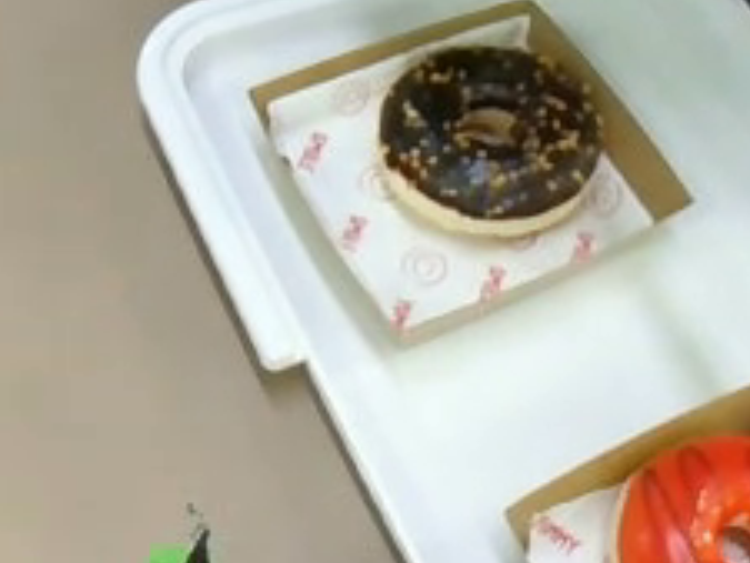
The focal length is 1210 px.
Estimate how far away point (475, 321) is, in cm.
47.8
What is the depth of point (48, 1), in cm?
53.4
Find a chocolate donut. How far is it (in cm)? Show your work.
Position in the image: (491, 134)
Edge pixels: (381, 141), (601, 141)
Apparent size = 601 - 381 = 220 px
Actual size ≈ 9.1 cm
Distance = focal length × actual size / apparent size = 1210 × 9.1 / 220 = 50.0 cm
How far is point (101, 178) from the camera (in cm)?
48.7
